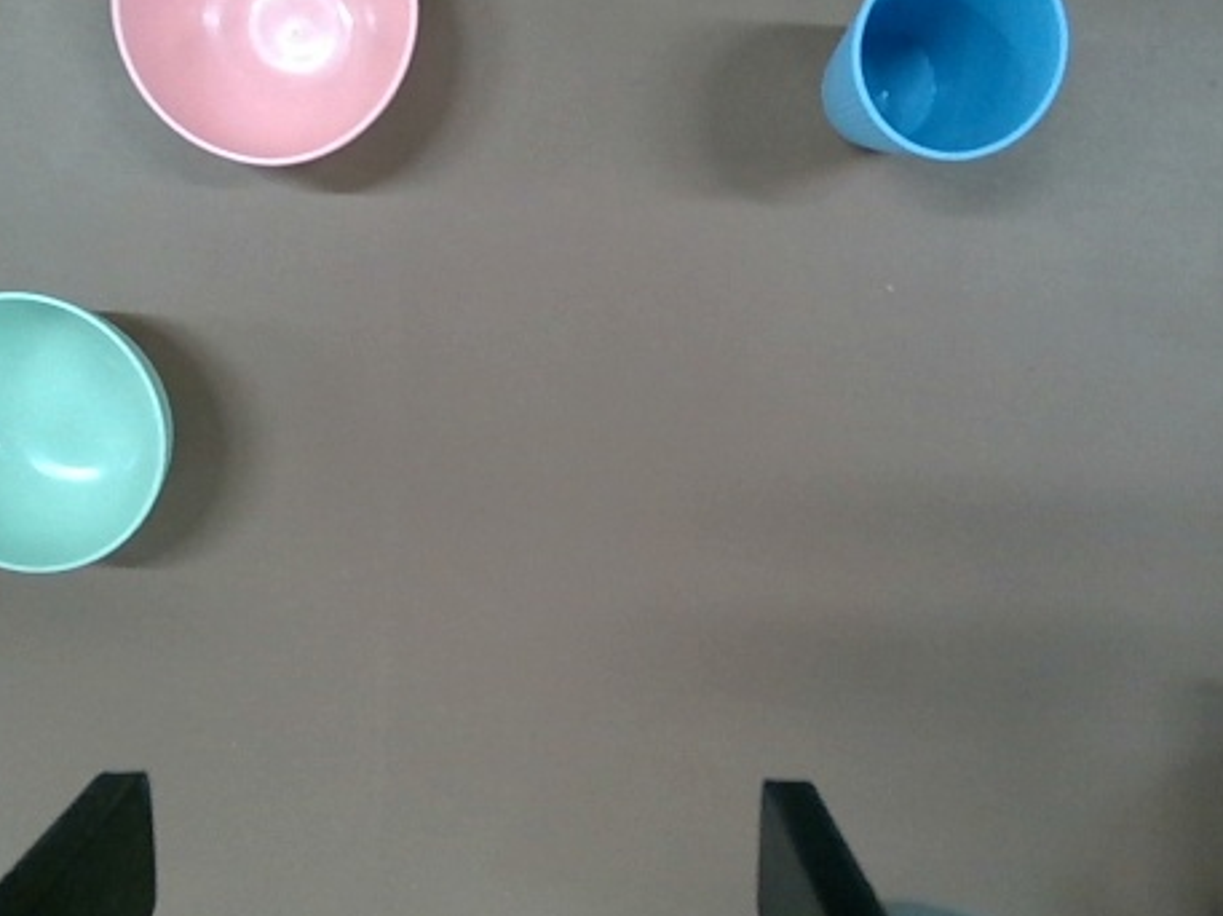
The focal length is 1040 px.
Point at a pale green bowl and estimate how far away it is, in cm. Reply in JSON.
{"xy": [28, 432], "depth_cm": 54.0}
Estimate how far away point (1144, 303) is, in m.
0.517
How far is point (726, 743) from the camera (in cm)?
56.4
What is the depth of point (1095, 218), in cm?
51.1
